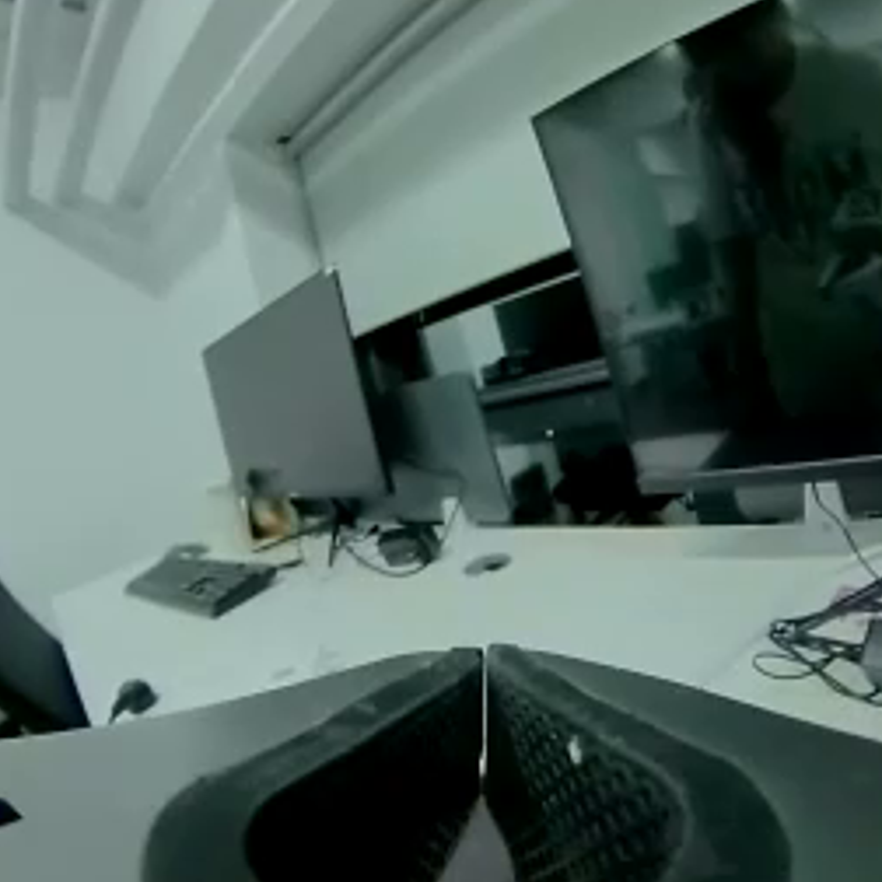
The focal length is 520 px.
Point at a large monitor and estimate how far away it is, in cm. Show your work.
Location: (285, 376)
Opposite edges: (267, 306), (315, 499)
Apparent size = √((315 − 267)² + (499 − 306)²) = 199 px
Real size ≈ 35.6 cm
Distance from the camera = focal length × real size / apparent size = 520 × 35.6 / 199 = 93.0 cm
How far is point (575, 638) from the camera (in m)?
0.44
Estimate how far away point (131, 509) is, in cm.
152.1
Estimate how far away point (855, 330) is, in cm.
32.2
